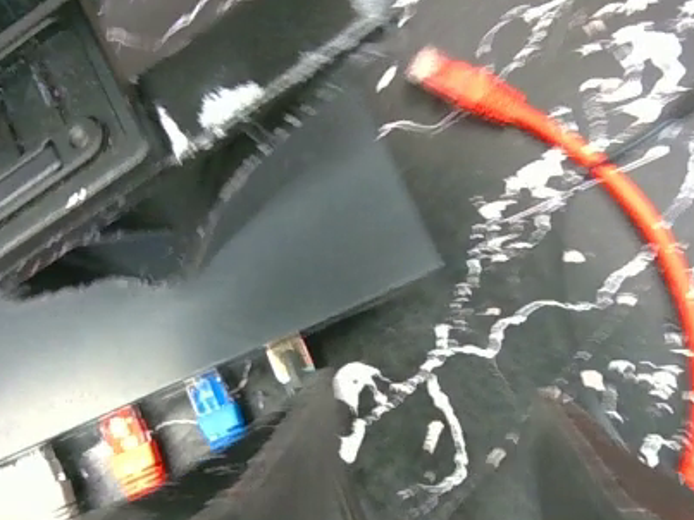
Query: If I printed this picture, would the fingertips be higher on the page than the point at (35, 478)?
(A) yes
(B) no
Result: (A) yes
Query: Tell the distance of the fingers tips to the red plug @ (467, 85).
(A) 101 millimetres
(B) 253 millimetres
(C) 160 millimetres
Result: (C) 160 millimetres
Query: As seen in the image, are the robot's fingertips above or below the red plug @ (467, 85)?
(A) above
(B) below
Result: (B) below
